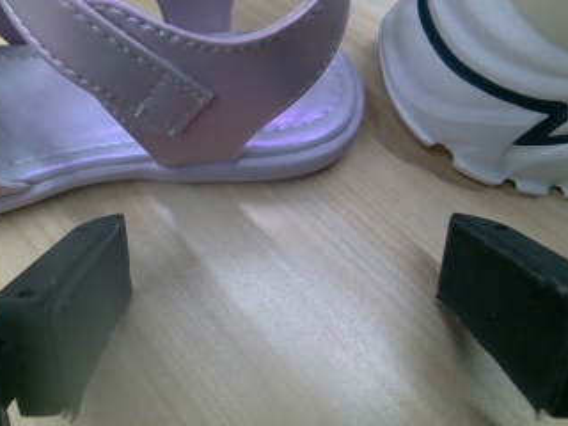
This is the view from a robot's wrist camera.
[request] What distance separates the spot at pixel (x=139, y=256) from the camera? Use cm. Roughly is fine. Spell it out.
[reply] ten centimetres
[request] Report the depth value at the spot at pixel (x=256, y=41). Use cm. Roughly is fine. Spell it out.
[reply] seven centimetres
[request] Depth estimate for the spot at pixel (x=290, y=63), please. Use cm. Roughly is fine. Spell it out.
[reply] eight centimetres
[request] Let me know whether the spot at pixel (x=529, y=307) is farther from the camera than 3 centimetres. True or false?
[reply] true
[request] Of the two, the spot at pixel (x=496, y=286) and the spot at pixel (x=267, y=128), which is closest to the camera?
[reply] the spot at pixel (x=496, y=286)
